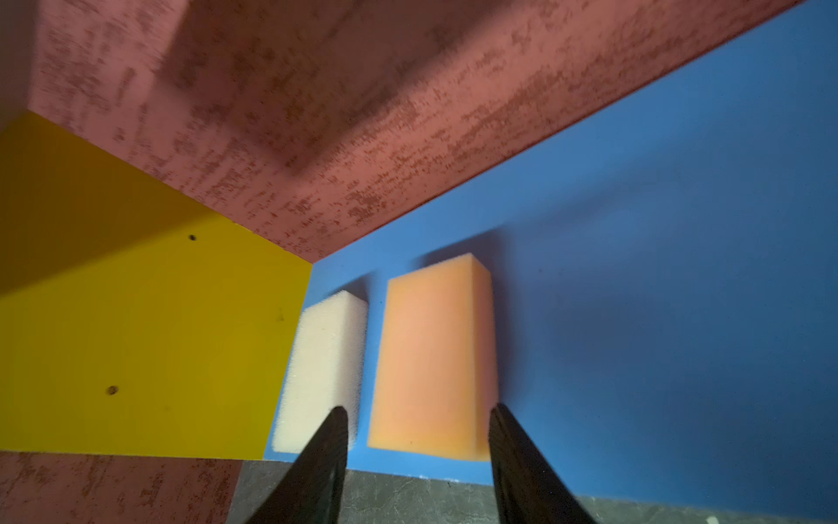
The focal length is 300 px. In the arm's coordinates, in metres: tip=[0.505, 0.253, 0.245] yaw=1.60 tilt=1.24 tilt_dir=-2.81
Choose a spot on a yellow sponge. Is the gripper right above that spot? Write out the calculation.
Yellow sponge: at (434, 399)
Where the gripper would land: (523, 448)
Error right in the picture ≈ -0.029 m
Error up in the picture ≈ 0.020 m
Picture right, in the arm's axes = (cos(yaw), sin(yaw)) = (cos(1.60), sin(1.60)) = (-0.029, 1.000)
Picture up, in the arm's axes = (-sin(yaw), cos(yaw)) = (-1.000, -0.029)
Move = error right × picture right + error up × picture up = -0.029 × (-0.029, 1.000) + 0.020 × (-1.000, -0.029) = (-0.019, -0.030) m
Goal = tip + move = (0.505, 0.253) + (-0.019, -0.030) = (0.486, 0.223) m
Length of the move = √((-0.019)² + (-0.030)²) = 0.036 m
Lined up (within 0.02 m)? 0.036 ≥ 0.02, so no
